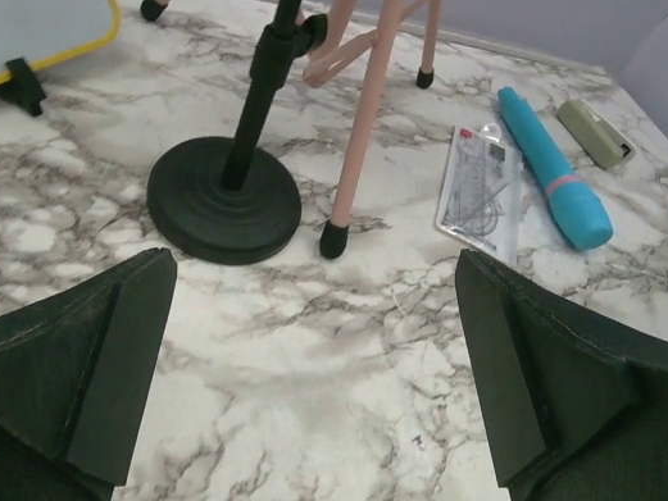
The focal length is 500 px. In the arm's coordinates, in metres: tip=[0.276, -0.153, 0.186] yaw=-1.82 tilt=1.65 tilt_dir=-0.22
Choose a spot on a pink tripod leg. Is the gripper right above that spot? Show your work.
Pink tripod leg: at (336, 231)
Where the gripper would land: (205, 451)
Offset right in the picture ≈ 0.061 m
Offset up in the picture ≈ 0.148 m
Picture right, in the arm's axes = (cos(yaw), sin(yaw)) = (cos(-1.82), sin(-1.82)) = (-0.247, -0.969)
Picture up, in the arm's axes = (-sin(yaw), cos(yaw)) = (0.969, -0.247)
Move = offset right · picture right + offset up · picture up = 0.061 · (-0.247, -0.969) + 0.148 · (0.969, -0.247) = (0.128, -0.096) m
New position = tip + move = (0.276, -0.153) + (0.128, -0.096) = (0.404, -0.249) m
Distance to move = √(0.128² + (-0.096)²) = 0.160 m
Lined up (within 0.02 m)? 0.160 ≥ 0.02, so no
